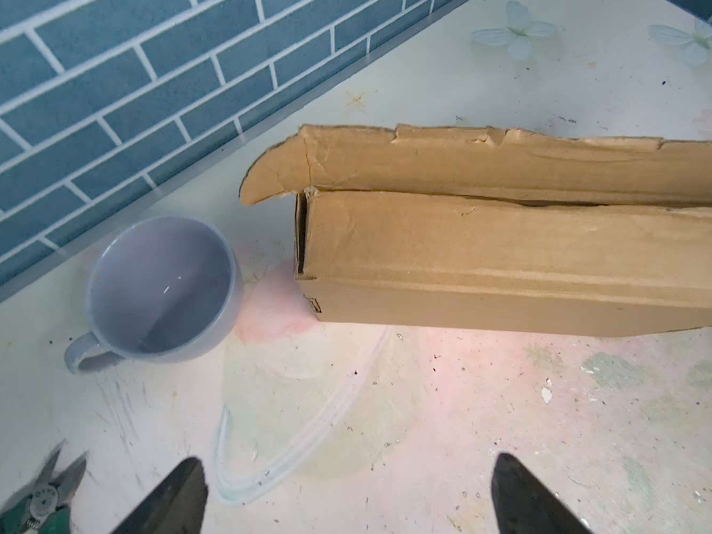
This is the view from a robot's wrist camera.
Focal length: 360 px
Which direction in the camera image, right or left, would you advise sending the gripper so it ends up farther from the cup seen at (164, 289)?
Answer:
Right
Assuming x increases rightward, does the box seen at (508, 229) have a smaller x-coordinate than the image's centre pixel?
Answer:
No
